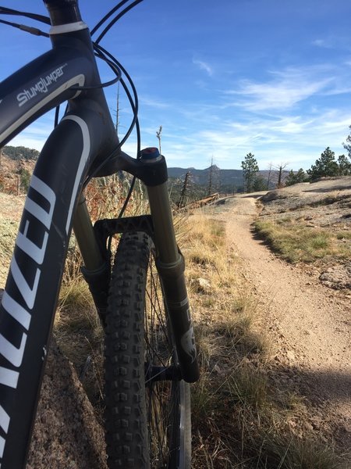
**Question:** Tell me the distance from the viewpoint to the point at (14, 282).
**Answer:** Around 73.7 centimetres.

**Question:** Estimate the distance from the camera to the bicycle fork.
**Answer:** 101.4 centimetres or so.

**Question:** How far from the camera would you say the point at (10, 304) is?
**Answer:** Close to 72.8 centimetres.

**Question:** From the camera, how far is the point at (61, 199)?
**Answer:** 77.2 centimetres from the camera.

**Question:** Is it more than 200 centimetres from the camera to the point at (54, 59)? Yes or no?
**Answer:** No.

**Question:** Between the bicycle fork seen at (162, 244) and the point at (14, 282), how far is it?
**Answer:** About 35.1 centimetres, straight-line.

